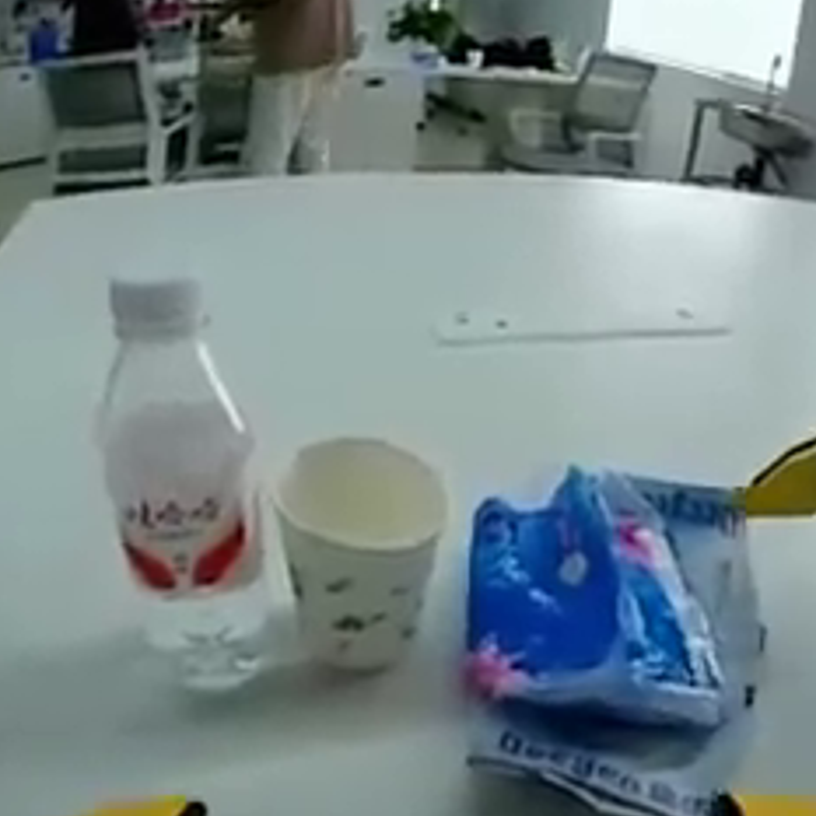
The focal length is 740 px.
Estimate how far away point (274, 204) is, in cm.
88.6
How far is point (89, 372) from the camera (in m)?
0.496
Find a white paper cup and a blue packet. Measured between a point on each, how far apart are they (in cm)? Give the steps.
White paper cup: pixel (355, 502), depth: about 29.5 cm
Blue packet: pixel (590, 625), depth: about 29.8 cm
Offset across the image: about 10.8 cm
Depth offset = 29.8 - 29.5 = 0.3 cm
Straight-line distance = sqrt(offset across the image^2 + depth offset^2) = sqrt(10.8^2 + 0.3^2) = 10.8 cm
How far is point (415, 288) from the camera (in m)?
0.666
